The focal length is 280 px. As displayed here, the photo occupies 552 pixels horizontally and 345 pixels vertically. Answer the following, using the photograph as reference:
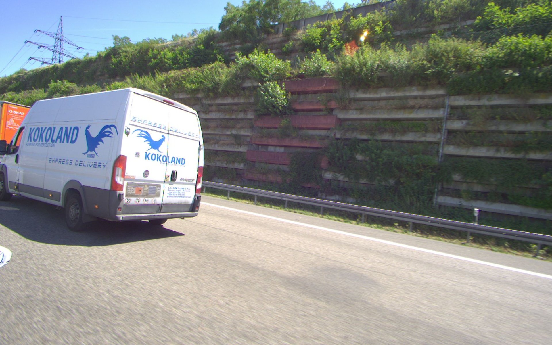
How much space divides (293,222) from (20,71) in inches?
3491

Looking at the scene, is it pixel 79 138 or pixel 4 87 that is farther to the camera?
pixel 4 87

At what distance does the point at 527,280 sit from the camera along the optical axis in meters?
6.28

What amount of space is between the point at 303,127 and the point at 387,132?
5285mm

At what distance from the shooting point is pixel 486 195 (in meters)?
13.4

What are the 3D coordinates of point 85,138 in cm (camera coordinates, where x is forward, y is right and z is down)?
(542, -366, -76)

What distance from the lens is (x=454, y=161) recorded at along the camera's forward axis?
13.9 m

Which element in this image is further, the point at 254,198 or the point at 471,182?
the point at 254,198

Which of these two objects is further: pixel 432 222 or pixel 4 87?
pixel 4 87

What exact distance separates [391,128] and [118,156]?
1427cm

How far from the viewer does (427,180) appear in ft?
46.0

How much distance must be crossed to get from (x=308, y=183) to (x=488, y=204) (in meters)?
8.97

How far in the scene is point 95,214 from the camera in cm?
504

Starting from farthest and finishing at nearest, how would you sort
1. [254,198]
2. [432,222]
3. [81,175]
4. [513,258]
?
[254,198]
[432,222]
[513,258]
[81,175]

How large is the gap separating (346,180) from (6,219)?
14.2 meters

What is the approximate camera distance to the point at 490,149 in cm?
1325

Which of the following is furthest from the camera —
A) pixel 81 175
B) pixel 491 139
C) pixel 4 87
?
pixel 4 87

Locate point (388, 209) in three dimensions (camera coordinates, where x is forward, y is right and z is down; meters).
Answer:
(13.98, 5.49, 1.40)

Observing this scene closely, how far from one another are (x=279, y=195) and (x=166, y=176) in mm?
10659

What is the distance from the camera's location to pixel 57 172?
5.83 m

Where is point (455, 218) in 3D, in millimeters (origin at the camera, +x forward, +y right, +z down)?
(12779, 8013, 1680)

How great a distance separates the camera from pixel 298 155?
18063 mm

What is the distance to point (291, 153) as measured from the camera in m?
18.4
